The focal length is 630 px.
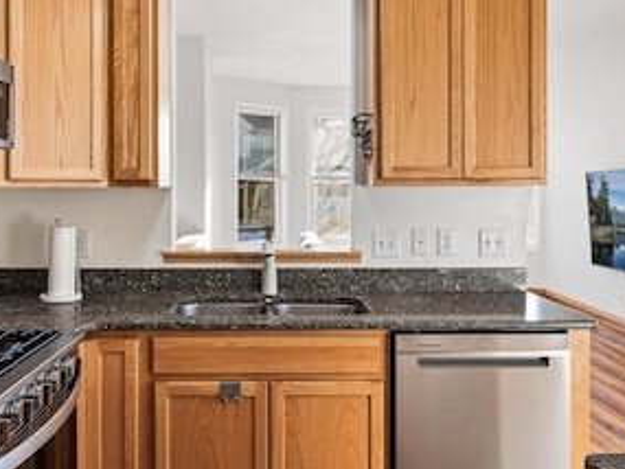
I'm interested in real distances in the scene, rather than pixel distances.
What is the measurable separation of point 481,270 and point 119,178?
5.07 ft

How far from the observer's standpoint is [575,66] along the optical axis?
668cm

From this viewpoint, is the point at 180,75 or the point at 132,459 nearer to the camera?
the point at 132,459

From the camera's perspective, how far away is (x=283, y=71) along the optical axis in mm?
6203

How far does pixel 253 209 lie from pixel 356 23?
414 cm

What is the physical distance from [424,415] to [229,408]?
0.65m

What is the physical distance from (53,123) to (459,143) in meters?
1.50

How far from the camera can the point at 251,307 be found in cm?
256

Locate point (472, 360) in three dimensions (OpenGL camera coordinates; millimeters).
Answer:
(518, -407, -2161)

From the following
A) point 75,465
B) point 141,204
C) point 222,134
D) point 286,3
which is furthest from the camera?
point 222,134

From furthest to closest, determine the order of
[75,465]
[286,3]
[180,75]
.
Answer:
1. [180,75]
2. [286,3]
3. [75,465]

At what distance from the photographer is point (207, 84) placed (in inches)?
203

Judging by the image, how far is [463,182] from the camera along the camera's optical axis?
7.95ft

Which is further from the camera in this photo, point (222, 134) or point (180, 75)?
point (222, 134)

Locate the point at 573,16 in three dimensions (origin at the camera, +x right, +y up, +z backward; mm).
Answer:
(2066, 1759, -5048)

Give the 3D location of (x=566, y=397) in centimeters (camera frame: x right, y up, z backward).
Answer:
(83, -53, -220)

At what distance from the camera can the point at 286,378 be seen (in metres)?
2.15

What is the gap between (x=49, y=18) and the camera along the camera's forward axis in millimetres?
2134

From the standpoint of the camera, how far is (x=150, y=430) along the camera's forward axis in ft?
6.99

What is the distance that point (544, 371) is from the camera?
85.8 inches

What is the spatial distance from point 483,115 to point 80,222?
1.70 m

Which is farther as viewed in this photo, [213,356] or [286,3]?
[286,3]

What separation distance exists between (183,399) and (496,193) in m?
1.55
